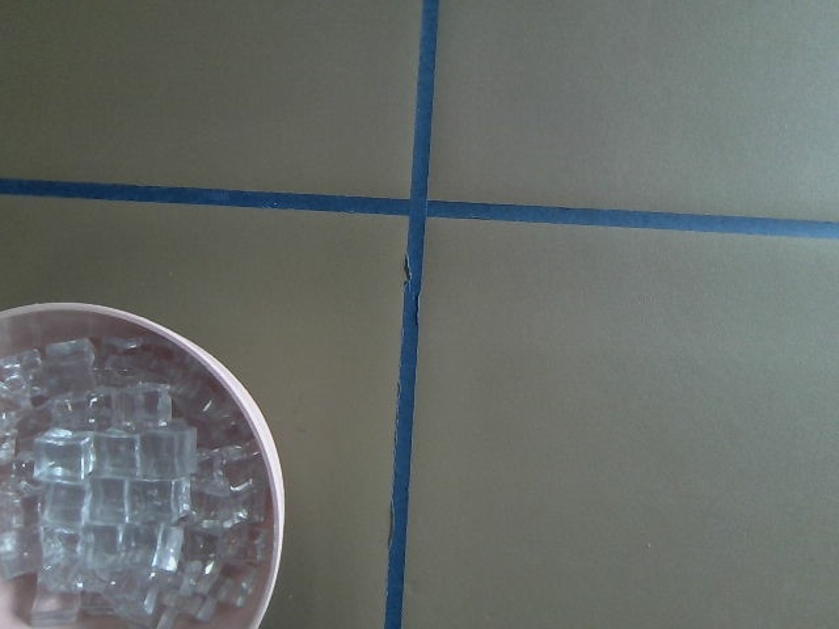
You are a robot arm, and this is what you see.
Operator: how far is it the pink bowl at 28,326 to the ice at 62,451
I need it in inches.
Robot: 2.7 inches.
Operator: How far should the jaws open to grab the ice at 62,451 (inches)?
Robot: 1.2 inches.
